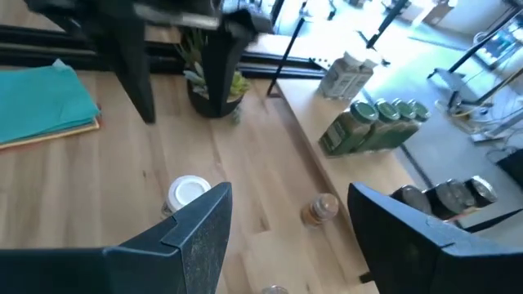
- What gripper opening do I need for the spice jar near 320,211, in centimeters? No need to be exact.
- 3 cm.
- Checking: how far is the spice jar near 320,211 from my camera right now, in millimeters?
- 389 mm.
